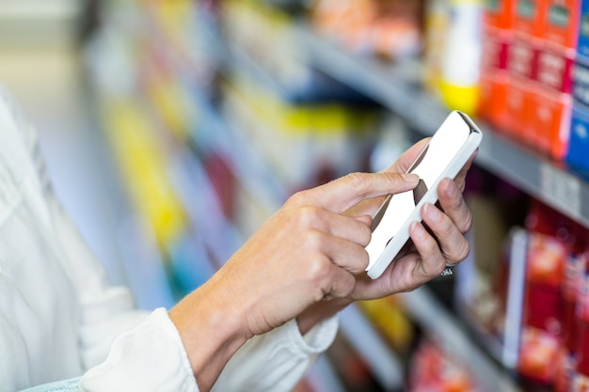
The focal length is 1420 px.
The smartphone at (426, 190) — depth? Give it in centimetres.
91.4 centimetres
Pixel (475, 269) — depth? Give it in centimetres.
132.5 centimetres
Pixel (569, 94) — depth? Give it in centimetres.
104.5 centimetres
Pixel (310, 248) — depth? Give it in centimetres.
88.0 centimetres
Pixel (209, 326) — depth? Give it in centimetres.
90.2 centimetres
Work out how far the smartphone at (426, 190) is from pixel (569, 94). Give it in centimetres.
18.9 centimetres
